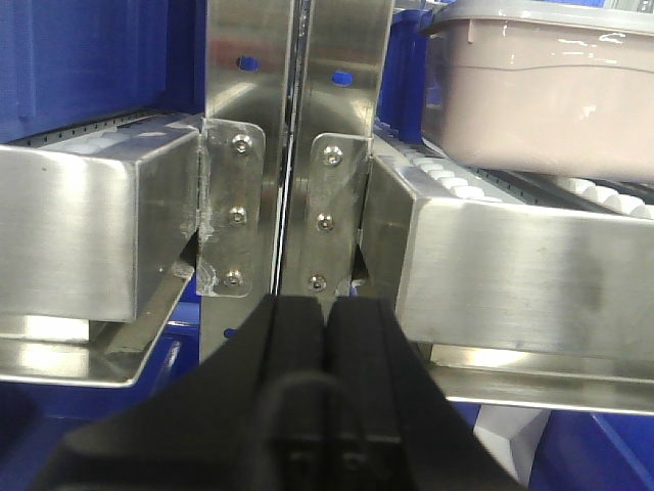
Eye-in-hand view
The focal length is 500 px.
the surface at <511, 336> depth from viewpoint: 223 millimetres.
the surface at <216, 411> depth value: 68 millimetres.
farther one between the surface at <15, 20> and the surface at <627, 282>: The surface at <15, 20>.
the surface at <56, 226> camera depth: 199 millimetres.
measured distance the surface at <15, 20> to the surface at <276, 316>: 294 millimetres.
